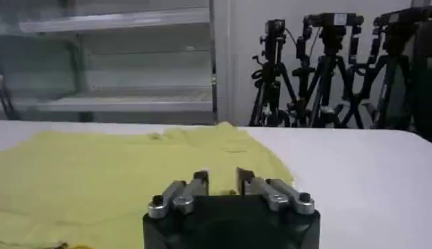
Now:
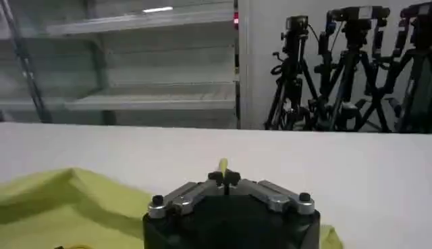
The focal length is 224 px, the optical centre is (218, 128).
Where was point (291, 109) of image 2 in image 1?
[270, 112]
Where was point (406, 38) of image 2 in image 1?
[380, 46]
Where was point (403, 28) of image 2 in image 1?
[377, 36]
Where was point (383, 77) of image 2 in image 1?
[360, 83]
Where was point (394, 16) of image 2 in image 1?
[368, 24]
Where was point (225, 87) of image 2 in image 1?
[203, 90]
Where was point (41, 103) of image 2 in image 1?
[10, 103]
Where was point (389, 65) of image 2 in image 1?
[365, 71]
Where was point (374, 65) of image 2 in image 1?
[350, 71]
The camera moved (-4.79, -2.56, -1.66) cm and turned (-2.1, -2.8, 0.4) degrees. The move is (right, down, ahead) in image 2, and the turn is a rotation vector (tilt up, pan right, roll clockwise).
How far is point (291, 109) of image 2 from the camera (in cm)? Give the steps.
Same point in image 1: (270, 112)
Lens distortion: small
With the camera's turn undone = (270, 112) rotated by (2.1, 2.8, -0.4) degrees = (282, 103)
Parallax in x = 282 − 291 = -9 px, too small to triangulate
Depth ≈ 99.1 cm
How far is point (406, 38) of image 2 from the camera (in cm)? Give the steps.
Same point in image 1: (380, 46)
Lens distortion: small
With the camera's turn undone = (380, 46) rotated by (2.1, 2.8, -0.4) degrees = (399, 32)
Parallax in x = 399 − 406 = -7 px, too small to triangulate
Depth ≈ 108.0 cm
